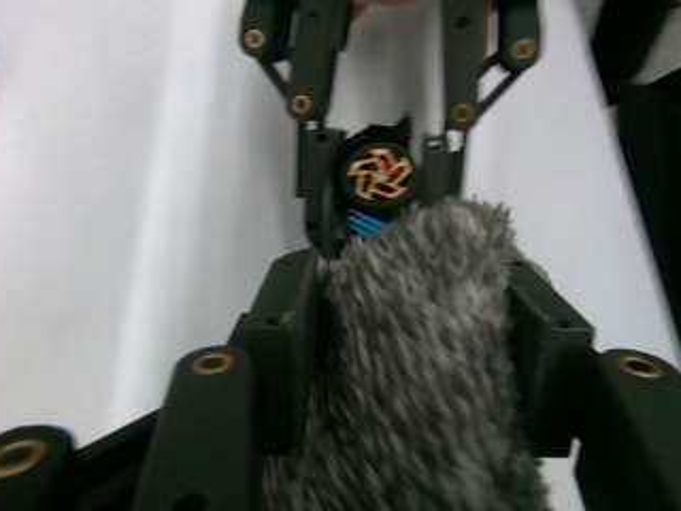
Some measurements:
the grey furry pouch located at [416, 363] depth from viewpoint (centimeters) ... 8
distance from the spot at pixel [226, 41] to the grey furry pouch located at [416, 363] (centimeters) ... 21
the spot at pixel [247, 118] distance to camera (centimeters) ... 22
